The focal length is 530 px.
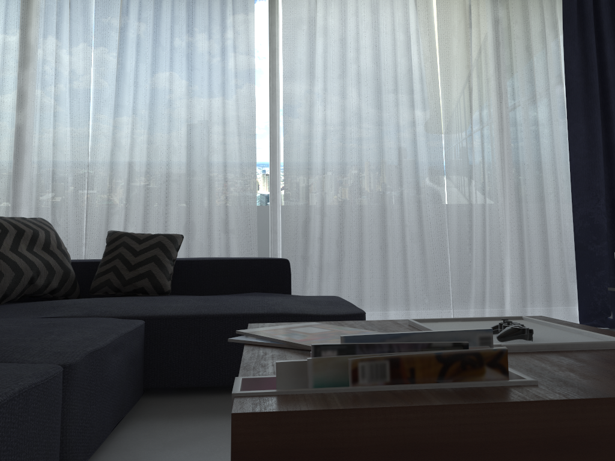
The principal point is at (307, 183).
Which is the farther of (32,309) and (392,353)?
(32,309)

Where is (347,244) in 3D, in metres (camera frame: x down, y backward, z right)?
(0.41, -3.54, 0.27)

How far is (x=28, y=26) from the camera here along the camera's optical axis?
3579 millimetres

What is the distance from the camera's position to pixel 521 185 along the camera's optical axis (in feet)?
12.1

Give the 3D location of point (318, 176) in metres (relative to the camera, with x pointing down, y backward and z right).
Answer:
(-0.05, -3.61, 0.08)

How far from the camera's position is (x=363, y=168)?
3.61 meters

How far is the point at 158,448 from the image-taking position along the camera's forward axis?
1.45 metres

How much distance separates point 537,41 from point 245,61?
214 cm

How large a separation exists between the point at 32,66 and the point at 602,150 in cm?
398

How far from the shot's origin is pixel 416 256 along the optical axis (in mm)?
3574

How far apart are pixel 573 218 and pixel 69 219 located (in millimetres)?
3421

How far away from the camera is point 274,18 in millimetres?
3840

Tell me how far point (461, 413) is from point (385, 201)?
297 centimetres

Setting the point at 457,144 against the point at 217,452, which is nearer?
the point at 217,452

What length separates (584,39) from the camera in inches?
153

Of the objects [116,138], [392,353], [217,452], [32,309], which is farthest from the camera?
[116,138]

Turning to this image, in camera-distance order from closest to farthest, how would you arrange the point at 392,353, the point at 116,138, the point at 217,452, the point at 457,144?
the point at 392,353 < the point at 217,452 < the point at 116,138 < the point at 457,144

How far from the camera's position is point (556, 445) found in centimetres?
62

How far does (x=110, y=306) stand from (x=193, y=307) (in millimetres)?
326

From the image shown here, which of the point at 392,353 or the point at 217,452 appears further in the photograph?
the point at 217,452

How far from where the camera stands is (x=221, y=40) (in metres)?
3.67

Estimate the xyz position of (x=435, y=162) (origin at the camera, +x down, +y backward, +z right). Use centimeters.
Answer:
(-14, -367, 89)

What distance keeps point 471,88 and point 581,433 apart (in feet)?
10.9
